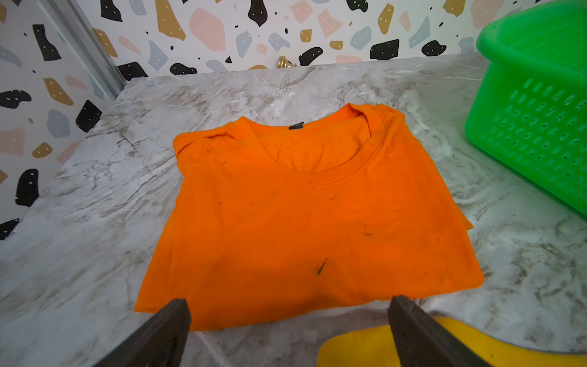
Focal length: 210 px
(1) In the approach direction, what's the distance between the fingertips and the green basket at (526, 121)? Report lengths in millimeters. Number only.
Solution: 125
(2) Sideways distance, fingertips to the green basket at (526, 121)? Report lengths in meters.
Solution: right: 0.21
